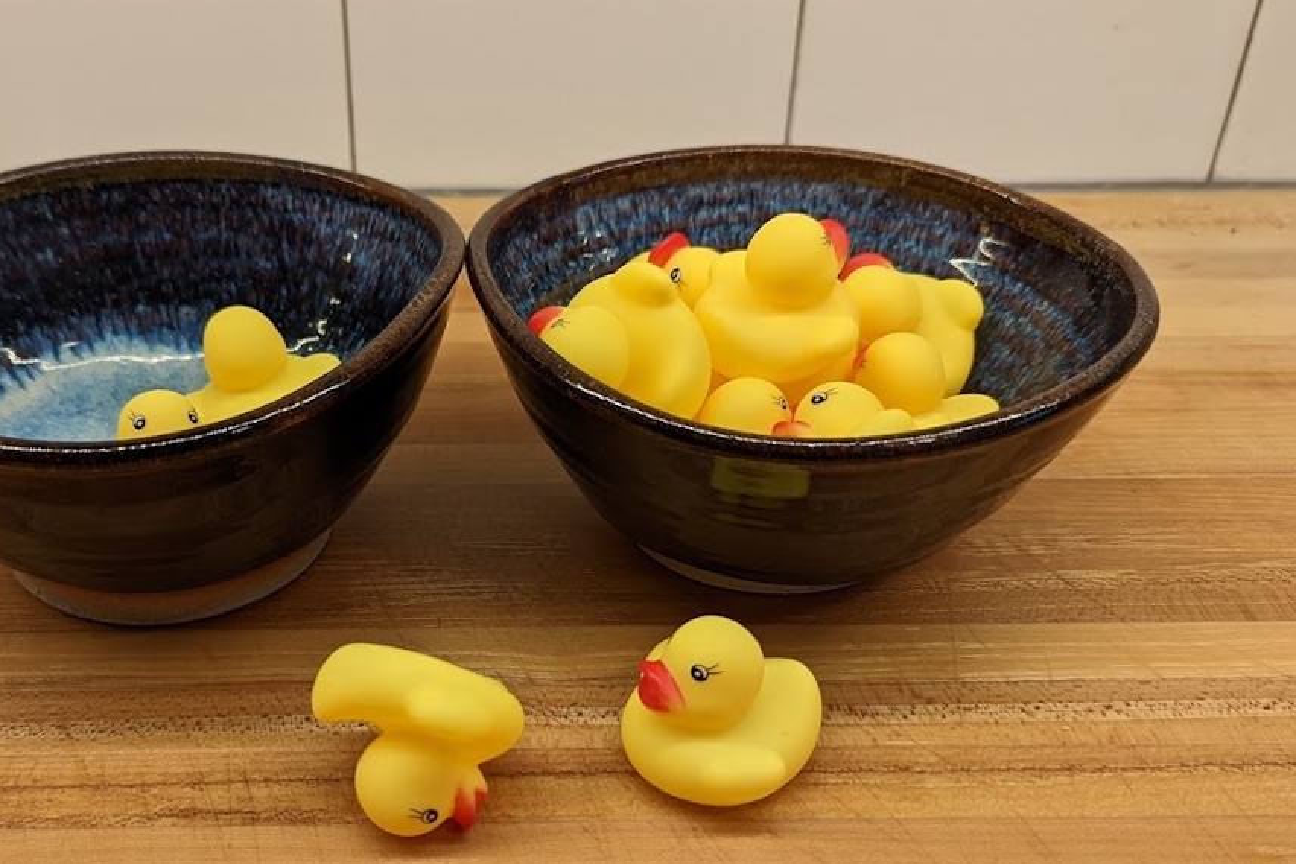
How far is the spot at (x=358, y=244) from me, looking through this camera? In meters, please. 0.464 metres
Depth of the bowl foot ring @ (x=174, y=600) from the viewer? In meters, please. 0.409 metres
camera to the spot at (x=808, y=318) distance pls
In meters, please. 0.408 metres
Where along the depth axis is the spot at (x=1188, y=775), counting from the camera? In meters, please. 0.372 metres
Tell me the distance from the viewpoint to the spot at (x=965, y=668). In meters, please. 0.401 metres
